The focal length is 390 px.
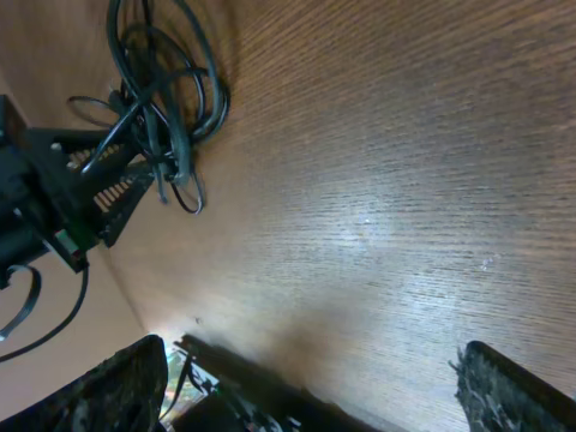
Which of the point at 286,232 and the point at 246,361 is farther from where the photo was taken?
the point at 246,361

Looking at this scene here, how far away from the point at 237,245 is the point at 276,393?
160 millimetres

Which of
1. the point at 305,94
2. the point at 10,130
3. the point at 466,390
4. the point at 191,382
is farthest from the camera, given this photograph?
the point at 191,382

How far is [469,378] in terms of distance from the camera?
0.09 metres

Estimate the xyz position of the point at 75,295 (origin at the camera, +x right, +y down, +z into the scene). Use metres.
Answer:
(-0.436, 0.164, 0.832)

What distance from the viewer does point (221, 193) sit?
285 mm

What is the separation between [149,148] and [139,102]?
0.124 ft

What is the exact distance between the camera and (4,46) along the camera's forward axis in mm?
668

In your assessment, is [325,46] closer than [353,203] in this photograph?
Yes

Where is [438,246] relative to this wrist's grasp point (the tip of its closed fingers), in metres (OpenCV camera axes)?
(0.054, -0.022, 0.058)

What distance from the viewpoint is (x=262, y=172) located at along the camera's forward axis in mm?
231

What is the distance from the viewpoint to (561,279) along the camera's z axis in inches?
4.70

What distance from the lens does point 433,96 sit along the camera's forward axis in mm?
126

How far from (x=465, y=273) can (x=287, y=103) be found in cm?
11.0

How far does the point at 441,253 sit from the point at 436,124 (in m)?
0.05

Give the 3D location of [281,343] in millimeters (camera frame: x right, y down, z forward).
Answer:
(-5, 106, 326)

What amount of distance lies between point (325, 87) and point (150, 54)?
16.0 cm

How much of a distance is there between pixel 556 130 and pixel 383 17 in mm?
66

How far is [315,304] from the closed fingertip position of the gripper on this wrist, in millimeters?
160

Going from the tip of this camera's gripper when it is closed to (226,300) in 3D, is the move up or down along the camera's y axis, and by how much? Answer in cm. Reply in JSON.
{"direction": "down", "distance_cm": 4.8}

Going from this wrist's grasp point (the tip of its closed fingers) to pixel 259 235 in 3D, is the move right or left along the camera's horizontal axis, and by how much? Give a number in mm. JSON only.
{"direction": "left", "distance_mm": 26}

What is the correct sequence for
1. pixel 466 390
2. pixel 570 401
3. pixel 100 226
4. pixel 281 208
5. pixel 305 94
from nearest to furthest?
pixel 570 401 < pixel 466 390 < pixel 305 94 < pixel 281 208 < pixel 100 226

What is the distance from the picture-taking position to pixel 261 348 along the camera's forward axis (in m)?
0.37

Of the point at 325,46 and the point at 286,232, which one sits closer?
the point at 325,46

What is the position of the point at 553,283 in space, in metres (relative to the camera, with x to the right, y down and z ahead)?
(0.088, 0.022, 0.122)

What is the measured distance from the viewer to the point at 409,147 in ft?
0.47

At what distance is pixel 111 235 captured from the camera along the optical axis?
316mm
